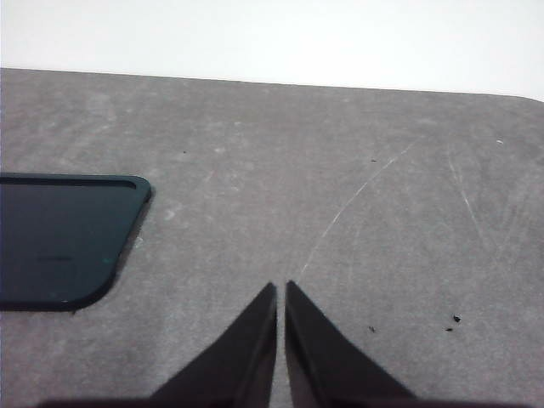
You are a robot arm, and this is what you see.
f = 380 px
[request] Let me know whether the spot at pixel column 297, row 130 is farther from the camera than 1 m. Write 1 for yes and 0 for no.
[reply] 0
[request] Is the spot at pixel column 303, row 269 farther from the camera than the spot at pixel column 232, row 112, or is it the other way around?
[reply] The spot at pixel column 232, row 112
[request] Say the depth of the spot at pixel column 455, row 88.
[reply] Approximately 0.697 m
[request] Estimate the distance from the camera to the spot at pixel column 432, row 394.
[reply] Approximately 0.219 m
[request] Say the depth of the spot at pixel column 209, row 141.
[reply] Approximately 0.474 m
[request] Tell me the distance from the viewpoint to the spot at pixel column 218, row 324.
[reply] Approximately 0.249 m
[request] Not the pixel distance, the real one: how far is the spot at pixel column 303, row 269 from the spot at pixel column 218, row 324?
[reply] Approximately 0.080 m
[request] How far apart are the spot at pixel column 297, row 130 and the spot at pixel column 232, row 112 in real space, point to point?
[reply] Approximately 0.107 m
